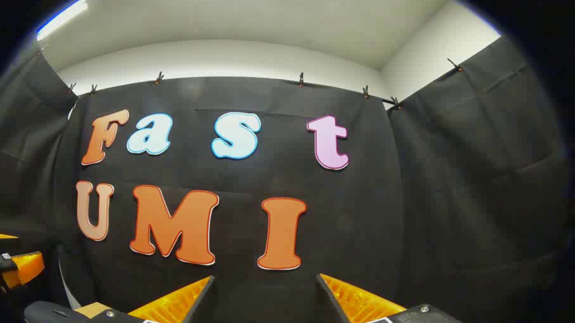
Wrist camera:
Q: Estimate the distance from the camera to the spot at x=283, y=237.
A: ~64.6 centimetres
Q: Give me the range from the camera to the spot at x=342, y=97.
A: ~104.0 centimetres
Q: Judge whether the spot at x=221, y=122 lies more than 100 centimetres away from the camera. Yes or no?
A: no
Q: Let me check the distance from the spot at x=212, y=257 to the spot at x=109, y=107.
A: ~96.1 centimetres
Q: Order the spot at x=212, y=257 and the spot at x=360, y=225 by distance to the camera: which is closest?
A: the spot at x=212, y=257
Q: Let me check the distance from the spot at x=283, y=237 to the spot at x=400, y=228.
A: ~51.9 centimetres
Q: Find out if the spot at x=109, y=107 is farther than 30 centimetres from the camera
Yes or no?
A: yes
